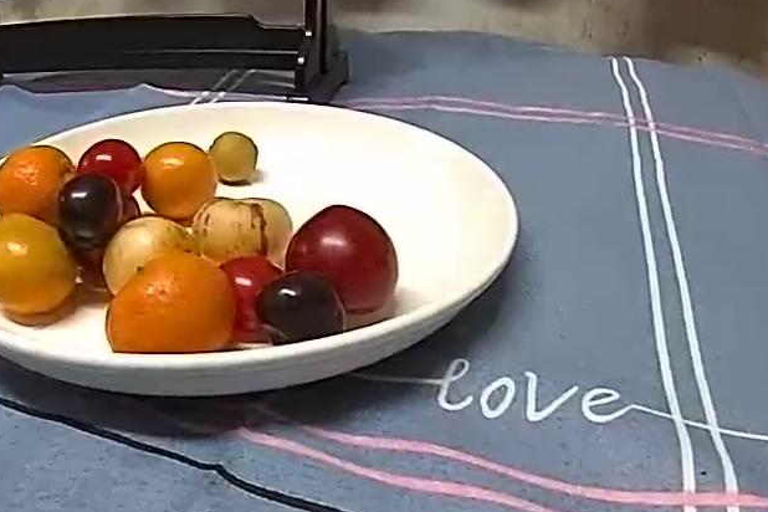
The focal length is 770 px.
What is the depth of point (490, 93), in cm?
50.0
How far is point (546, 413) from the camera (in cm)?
23.9
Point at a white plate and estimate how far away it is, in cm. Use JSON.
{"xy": [438, 198], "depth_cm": 34.6}
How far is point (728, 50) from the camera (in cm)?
92.6
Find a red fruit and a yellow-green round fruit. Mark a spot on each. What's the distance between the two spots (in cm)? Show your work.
Red fruit: at (341, 242), depth ≈ 26.9 cm
Yellow-green round fruit: at (230, 153), depth ≈ 38.3 cm
Difference across the image ≈ 8.1 cm
Depth difference = 38.3 - 26.9 = 11.4 cm
Straight-line distance = √(difference across the image² + depth difference²) = √(8.1² + 11.4²) = 14.0 cm
